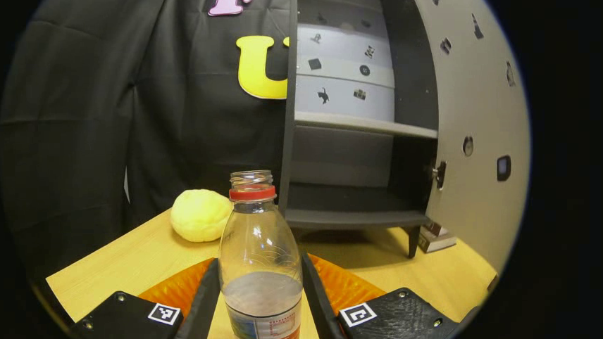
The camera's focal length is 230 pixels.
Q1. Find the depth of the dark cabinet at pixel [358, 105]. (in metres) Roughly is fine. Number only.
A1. 0.68

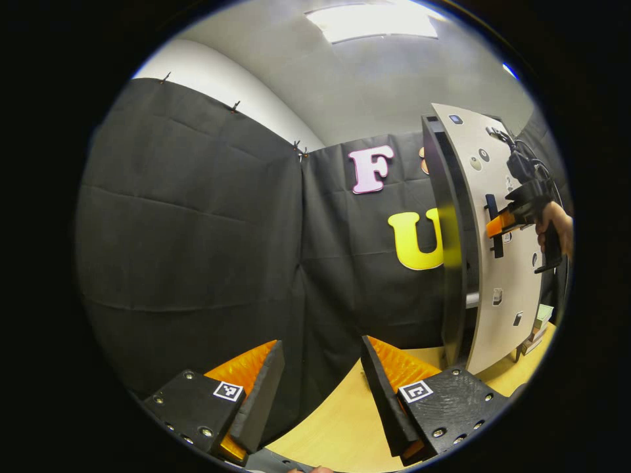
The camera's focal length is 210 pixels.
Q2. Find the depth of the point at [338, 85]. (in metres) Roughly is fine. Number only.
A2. 2.04

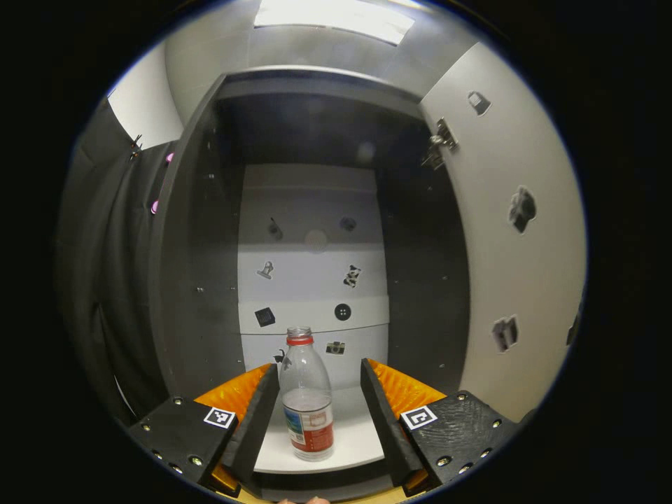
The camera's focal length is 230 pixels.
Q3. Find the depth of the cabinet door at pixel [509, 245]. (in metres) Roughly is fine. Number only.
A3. 0.21

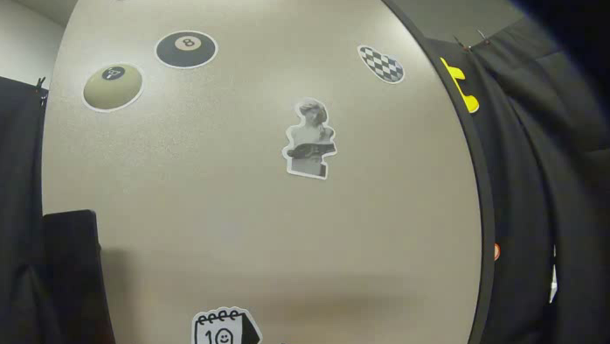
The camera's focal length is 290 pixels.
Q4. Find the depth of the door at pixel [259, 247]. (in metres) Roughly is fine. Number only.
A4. 0.16

